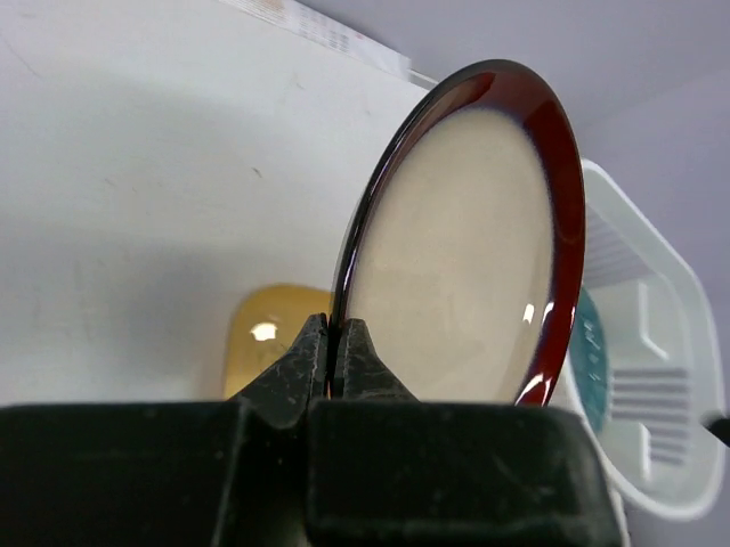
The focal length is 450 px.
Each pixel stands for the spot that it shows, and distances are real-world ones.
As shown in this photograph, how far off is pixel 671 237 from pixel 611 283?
15.8cm

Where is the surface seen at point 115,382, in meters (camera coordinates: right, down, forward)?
(-0.168, 0.073, 0.310)

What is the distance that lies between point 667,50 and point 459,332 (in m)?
0.67

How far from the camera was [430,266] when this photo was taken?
0.618 ft

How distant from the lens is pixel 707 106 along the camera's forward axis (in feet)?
2.23

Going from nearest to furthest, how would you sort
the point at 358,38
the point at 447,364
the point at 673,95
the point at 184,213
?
1. the point at 447,364
2. the point at 184,213
3. the point at 358,38
4. the point at 673,95

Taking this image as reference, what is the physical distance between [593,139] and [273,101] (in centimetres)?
64.3

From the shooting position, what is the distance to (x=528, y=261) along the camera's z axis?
0.25 meters

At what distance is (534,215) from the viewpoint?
239 mm

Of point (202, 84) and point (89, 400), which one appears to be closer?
point (89, 400)

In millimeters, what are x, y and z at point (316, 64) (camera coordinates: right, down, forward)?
(-43, -232, 484)

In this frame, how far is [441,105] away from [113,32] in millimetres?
331

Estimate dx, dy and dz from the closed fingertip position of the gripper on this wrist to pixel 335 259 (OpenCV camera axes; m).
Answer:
(-0.015, -0.035, 0.297)

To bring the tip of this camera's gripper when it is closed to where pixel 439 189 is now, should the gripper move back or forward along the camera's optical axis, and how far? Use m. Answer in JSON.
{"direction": "forward", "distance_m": 0.034}

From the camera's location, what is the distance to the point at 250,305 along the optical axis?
37.2 centimetres

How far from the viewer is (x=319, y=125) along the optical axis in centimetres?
46.8

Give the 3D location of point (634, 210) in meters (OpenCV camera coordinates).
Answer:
(0.328, -0.080, 0.523)

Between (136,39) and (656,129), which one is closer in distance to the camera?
(136,39)

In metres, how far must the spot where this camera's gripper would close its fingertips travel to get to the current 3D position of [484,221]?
0.10

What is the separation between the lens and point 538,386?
10.29 inches

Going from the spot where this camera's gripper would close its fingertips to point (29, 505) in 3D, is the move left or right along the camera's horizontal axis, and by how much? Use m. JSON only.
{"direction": "left", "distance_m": 0.017}

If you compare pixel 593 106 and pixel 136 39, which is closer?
pixel 136 39

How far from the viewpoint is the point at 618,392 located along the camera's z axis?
25.94 inches

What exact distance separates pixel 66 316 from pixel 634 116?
870 millimetres

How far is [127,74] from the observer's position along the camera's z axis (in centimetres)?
35.7

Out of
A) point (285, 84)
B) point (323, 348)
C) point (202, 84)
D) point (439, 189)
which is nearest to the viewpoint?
point (323, 348)

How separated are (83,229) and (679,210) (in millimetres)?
808
